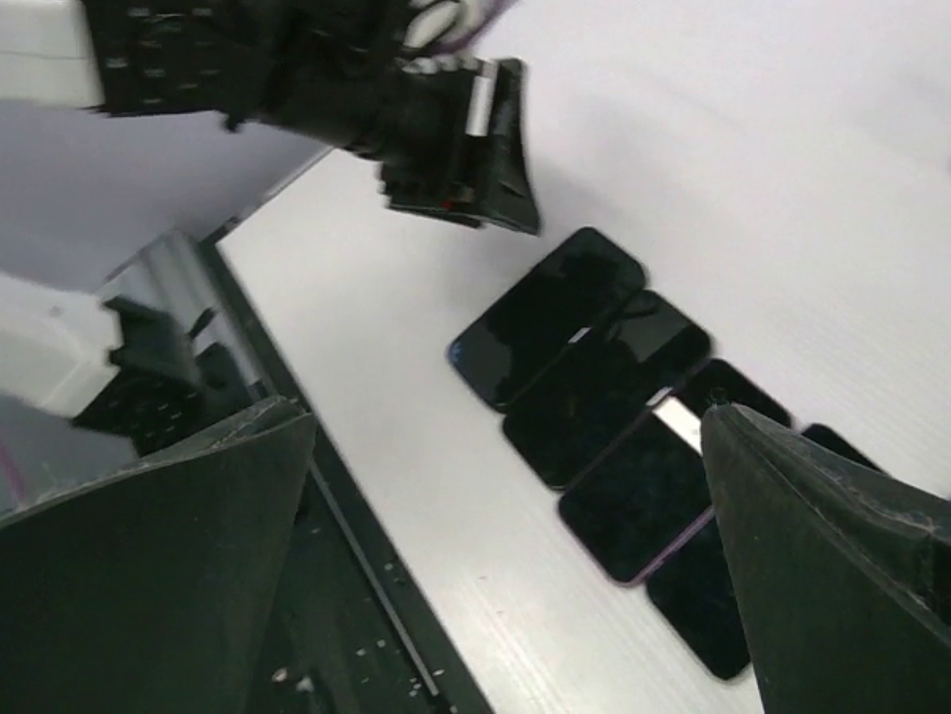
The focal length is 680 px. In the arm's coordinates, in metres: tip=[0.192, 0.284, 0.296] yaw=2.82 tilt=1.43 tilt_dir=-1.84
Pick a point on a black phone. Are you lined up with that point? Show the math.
Black phone: at (690, 588)
Going straight down, the gripper lands at: (680, 616)
Gap right in the image ≈ 0.008 m
Gap up in the image ≈ 0.014 m
Image right, in the arm's axes = (cos(yaw), sin(yaw)) = (cos(2.82), sin(2.82)) = (-0.949, 0.316)
Image up, in the arm's axes = (-sin(yaw), cos(yaw)) = (-0.316, -0.949)
Move = gap right * image right + gap up * image up = 0.008 * (-0.949, 0.316) + 0.014 * (-0.316, -0.949) = (-0.012, -0.011) m
New position = tip + move = (0.192, 0.284) + (-0.012, -0.011) = (0.180, 0.273) m
Distance to move = sqrt((-0.012)^2 + (-0.011)^2) = 0.016 m
Lined up (within 0.02 m)? 0.016 < 0.02, so yes
